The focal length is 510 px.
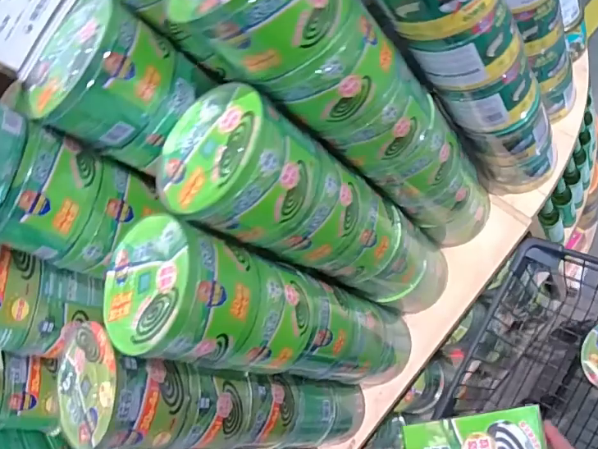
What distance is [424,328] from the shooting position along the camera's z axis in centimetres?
81.3

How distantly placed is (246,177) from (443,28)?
0.244 m

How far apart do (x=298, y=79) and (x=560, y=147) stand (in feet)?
1.775

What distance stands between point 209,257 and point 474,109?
40.1 cm

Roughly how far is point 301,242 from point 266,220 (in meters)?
0.069

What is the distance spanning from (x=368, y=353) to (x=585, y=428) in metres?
0.513

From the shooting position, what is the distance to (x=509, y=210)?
0.804 meters

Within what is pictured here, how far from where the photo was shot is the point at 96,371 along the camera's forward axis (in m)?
0.476

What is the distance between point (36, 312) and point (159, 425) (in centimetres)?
19.9

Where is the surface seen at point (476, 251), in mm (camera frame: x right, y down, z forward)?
(295, 42, 804)

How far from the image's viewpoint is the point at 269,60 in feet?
1.370

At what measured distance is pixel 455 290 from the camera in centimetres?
80.6

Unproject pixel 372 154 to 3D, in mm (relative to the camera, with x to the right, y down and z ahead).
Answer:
(82, -81, 574)

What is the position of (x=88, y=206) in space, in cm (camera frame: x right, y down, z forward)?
(-22.5, -2.7, 50.2)

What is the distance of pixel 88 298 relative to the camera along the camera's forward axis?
23.19 inches

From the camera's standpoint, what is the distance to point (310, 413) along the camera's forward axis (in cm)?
69.2

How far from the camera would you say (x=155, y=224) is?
486 mm

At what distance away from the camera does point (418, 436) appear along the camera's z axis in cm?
42.9
